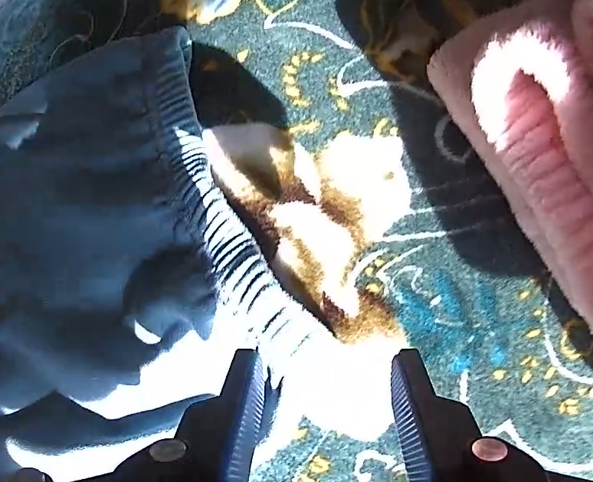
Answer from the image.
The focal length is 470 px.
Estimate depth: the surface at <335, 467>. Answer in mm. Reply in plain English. The depth at the surface at <335, 467> is 188 mm.
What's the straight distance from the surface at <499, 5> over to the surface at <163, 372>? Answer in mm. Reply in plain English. A straight line from the surface at <499, 5> to the surface at <163, 372> would be 243 mm long.
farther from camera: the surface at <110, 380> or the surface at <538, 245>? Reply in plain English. Comparing how far the surface at <110, 380> and the surface at <538, 245> are from the camera, the farther is the surface at <110, 380>.
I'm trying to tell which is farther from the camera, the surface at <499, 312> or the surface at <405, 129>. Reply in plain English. When the surface at <499, 312> and the surface at <405, 129> are compared by camera distance, the farther is the surface at <405, 129>.
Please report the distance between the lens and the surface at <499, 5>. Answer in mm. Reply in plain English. Relative to the camera, the surface at <499, 5> sits at a depth of 203 mm.
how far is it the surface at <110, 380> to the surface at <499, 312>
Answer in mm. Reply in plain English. A string stretched from the surface at <110, 380> to the surface at <499, 312> would measure 178 mm.
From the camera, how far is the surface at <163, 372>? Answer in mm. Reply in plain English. Measured from the camera, the surface at <163, 372> is 201 mm away.
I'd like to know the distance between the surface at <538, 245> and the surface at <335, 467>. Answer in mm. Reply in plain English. A string stretched from the surface at <538, 245> to the surface at <335, 467> would measure 126 mm.
